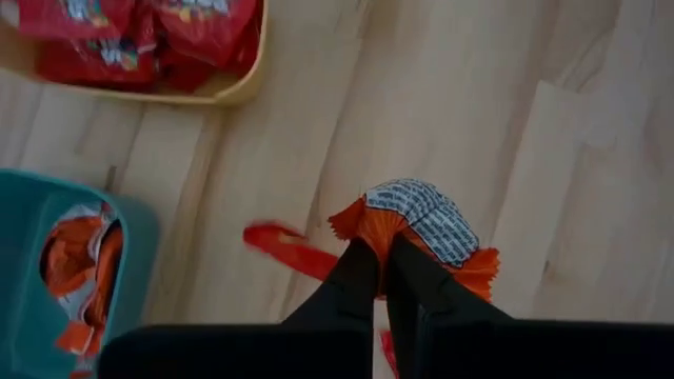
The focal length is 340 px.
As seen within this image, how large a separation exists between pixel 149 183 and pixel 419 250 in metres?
0.221

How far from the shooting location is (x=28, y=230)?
23.2 cm

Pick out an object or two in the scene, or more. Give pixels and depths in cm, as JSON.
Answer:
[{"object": "orange candy", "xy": [421, 223], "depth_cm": 10.4}]

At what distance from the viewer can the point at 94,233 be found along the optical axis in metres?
0.209

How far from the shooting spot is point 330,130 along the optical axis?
253 mm

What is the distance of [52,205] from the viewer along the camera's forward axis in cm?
23.4

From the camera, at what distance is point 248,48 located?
0.669 ft

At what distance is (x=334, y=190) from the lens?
252 millimetres

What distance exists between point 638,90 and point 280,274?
31.5cm

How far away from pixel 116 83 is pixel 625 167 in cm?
37.2

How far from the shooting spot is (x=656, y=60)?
27.0 centimetres

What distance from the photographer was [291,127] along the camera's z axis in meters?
0.251

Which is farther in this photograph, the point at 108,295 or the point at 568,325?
the point at 108,295

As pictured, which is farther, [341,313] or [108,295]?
[108,295]

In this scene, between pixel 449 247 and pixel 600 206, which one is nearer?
pixel 449 247

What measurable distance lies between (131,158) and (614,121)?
369 millimetres

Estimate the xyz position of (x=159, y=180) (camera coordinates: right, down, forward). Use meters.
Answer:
(-0.129, -0.009, 0.244)

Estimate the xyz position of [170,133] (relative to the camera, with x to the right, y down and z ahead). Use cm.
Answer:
(-12.2, -4.3, 24.5)
